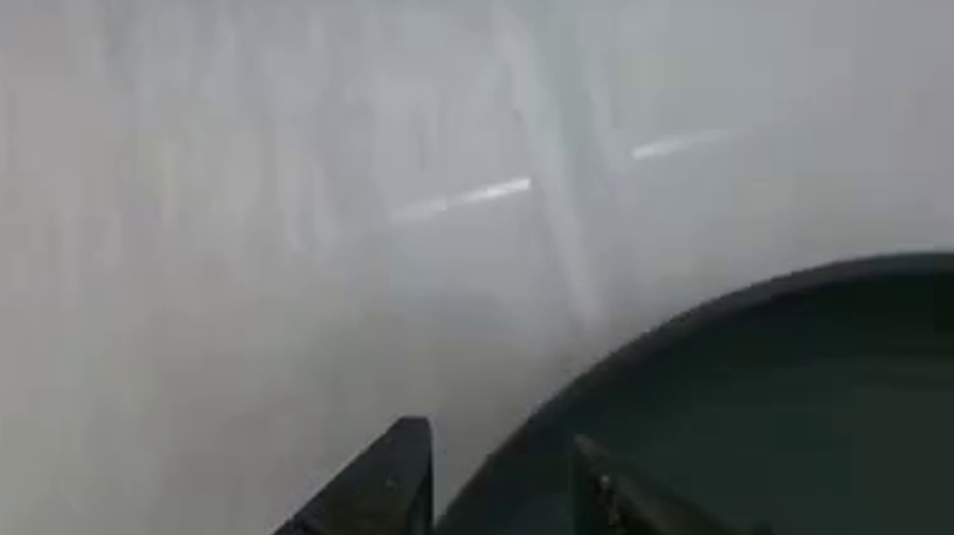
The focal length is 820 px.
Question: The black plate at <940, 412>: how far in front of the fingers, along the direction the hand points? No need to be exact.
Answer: Around 35 millimetres.

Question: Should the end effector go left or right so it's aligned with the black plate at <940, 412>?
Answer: Right.

